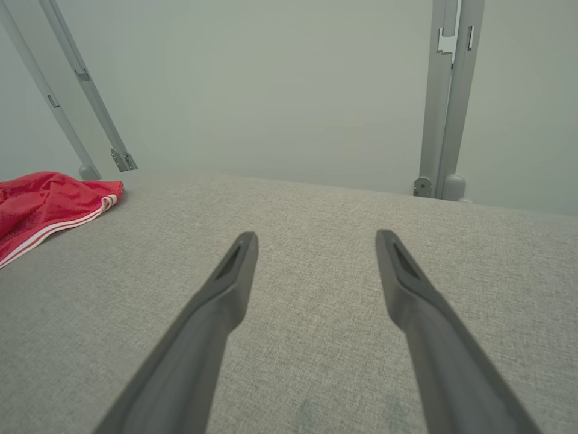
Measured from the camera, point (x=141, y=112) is 0.90 meters away.
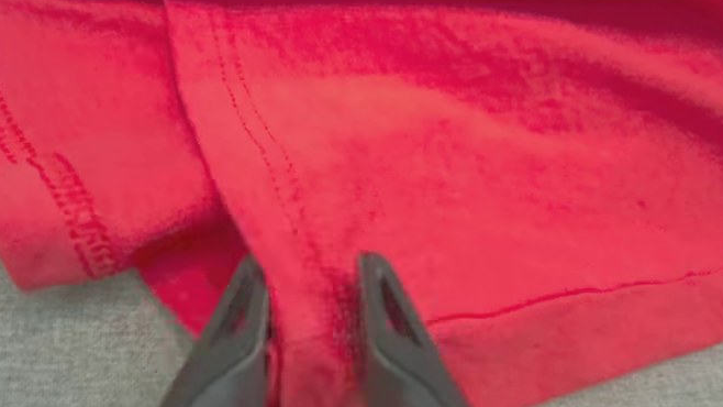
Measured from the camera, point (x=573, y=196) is 0.16 meters away.
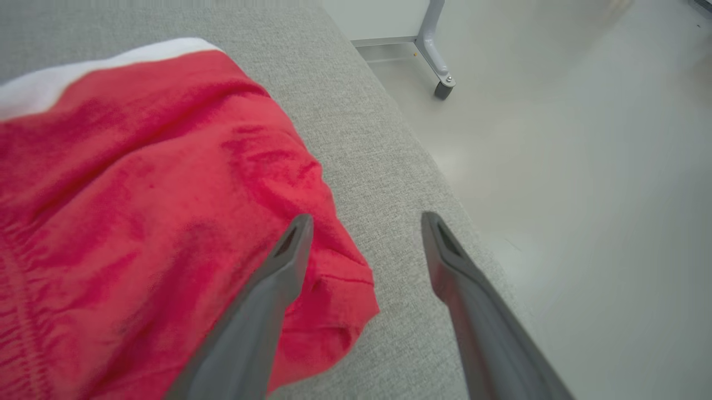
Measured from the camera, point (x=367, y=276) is 0.14 meters away.
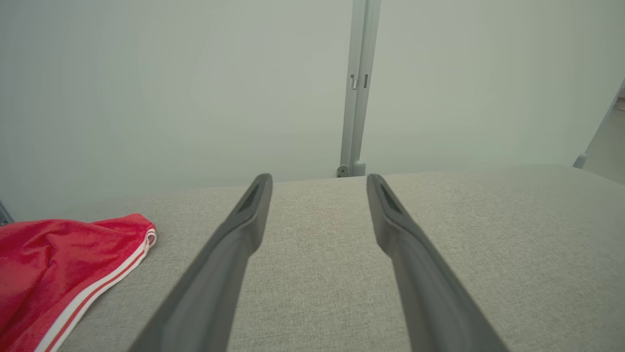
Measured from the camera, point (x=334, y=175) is 0.74 meters away.
